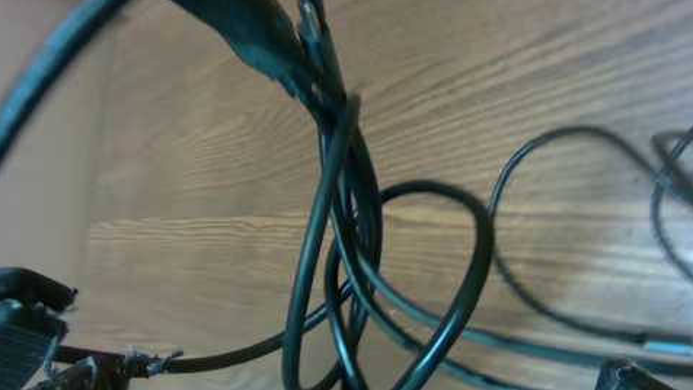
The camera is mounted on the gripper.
**How far is point (639, 85) from me, looking through this camera?**
27.5cm

**I'm trying to figure out if point (604, 290) or point (86, 173) is closer to the camera. Which?**
point (604, 290)

**Let me know whether point (168, 170) is farther from the camera than 40cm. Reply YES or NO.**
YES

